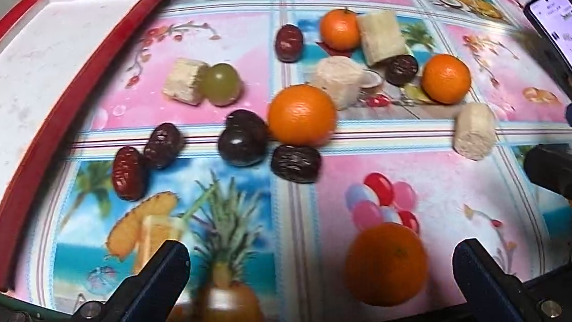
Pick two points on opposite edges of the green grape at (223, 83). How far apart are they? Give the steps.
Real size ≈ 2.3 cm
Opposite edges: (204, 93), (239, 76)
Size in pixels = √((239 − 204)² + (93 − 76)²) = 39 px
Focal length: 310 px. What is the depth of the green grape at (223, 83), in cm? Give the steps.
Depth = focal length × real size ÷ size in pixels = 310 × 2.3 ÷ 39 = 18.3 cm
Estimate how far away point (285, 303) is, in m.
0.128
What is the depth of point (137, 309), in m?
0.067
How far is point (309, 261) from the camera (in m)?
0.141
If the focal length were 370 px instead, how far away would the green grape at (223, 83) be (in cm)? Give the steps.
Depth = focal length × real size ÷ size in pixels = 370 × 2.3 ÷ 39 = 21.8 cm
